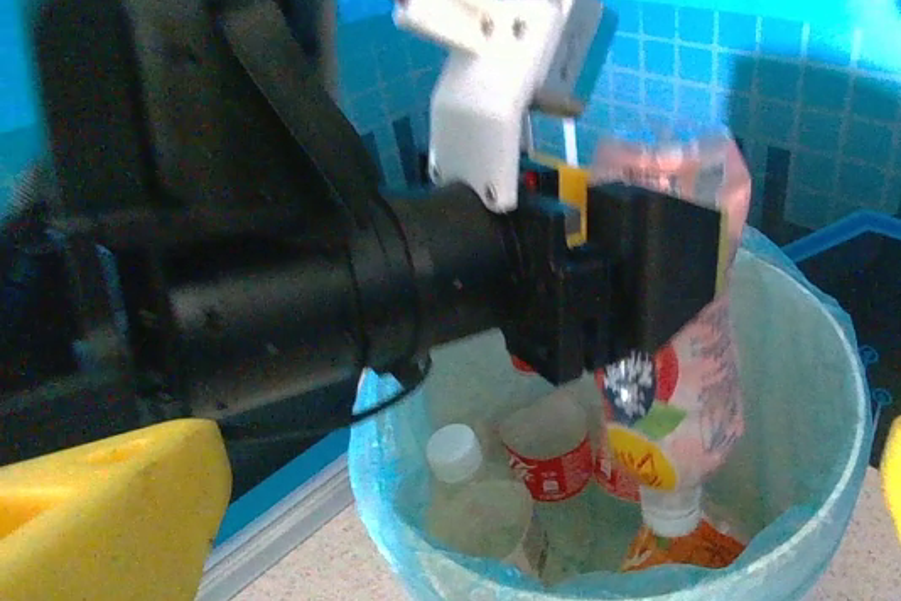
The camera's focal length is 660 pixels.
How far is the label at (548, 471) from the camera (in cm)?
47.5
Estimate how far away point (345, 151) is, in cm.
17.7
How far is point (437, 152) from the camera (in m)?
0.23
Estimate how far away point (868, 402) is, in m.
0.31
